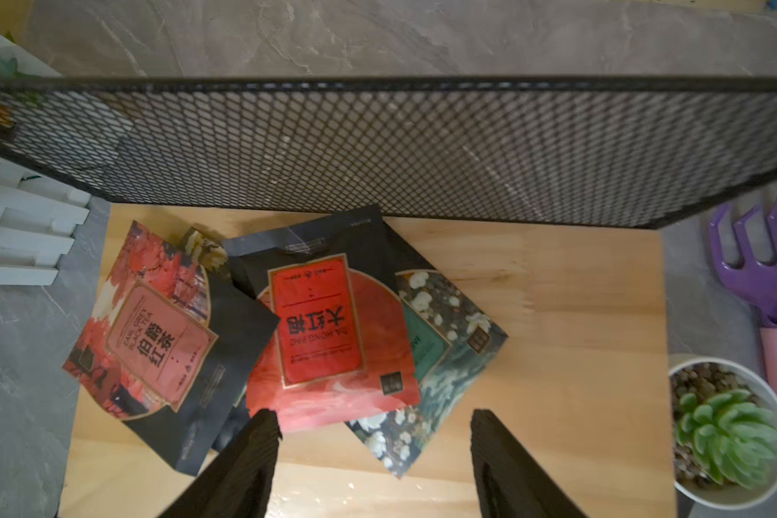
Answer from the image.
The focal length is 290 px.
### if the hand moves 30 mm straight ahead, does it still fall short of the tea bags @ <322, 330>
yes

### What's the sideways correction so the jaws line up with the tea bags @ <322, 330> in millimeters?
23 mm to the left

